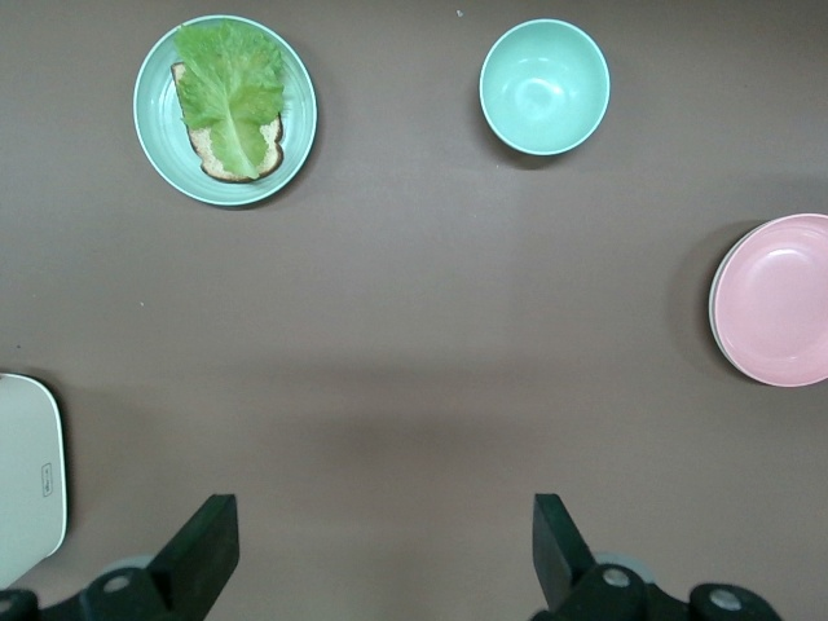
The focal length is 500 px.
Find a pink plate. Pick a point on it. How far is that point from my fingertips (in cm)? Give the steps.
Where the fingertips would meet: at (386, 505), depth ≈ 16.4 cm
Pink plate: at (776, 302), depth ≈ 58.0 cm
Ahead = object depth - fingertip depth = 58.0 - 16.4 = 41.6 cm
Right of the fingertips ≈ 42.9 cm
Down from the fingertips ≈ -7.9 cm
Distance = sqrt(ahead^2 + right^2 + down^2) = sqrt(41.6^2 + 42.9^2 + (-7.9)^2) = 60.3 cm
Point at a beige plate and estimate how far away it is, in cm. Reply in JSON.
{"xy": [714, 325], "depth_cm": 57.2}
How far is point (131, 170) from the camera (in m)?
0.575
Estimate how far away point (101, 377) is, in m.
0.604
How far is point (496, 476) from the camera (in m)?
0.615
